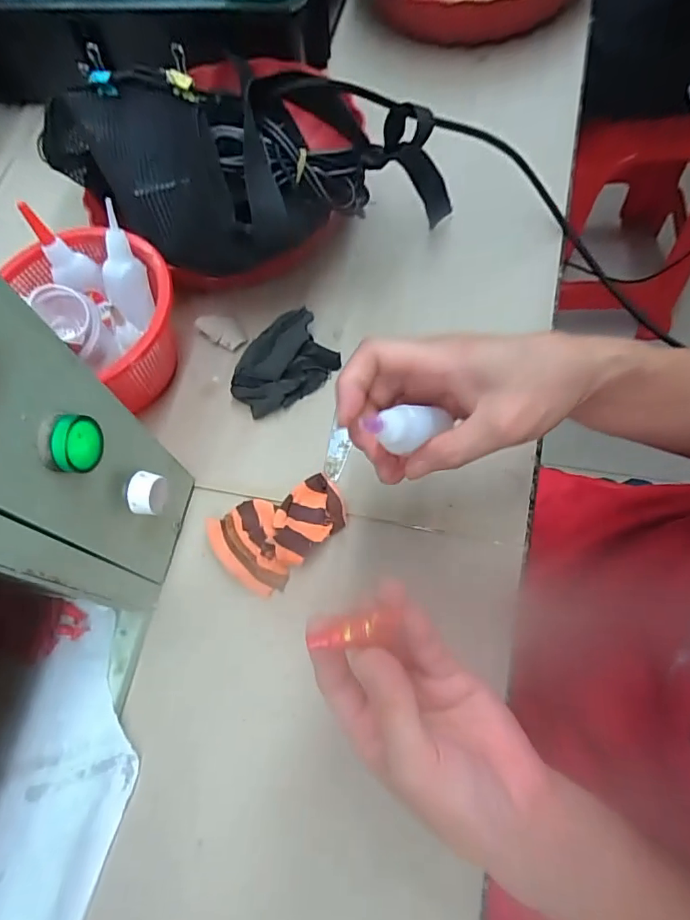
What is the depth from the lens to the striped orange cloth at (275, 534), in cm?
35.4
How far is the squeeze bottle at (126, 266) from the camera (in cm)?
37.5
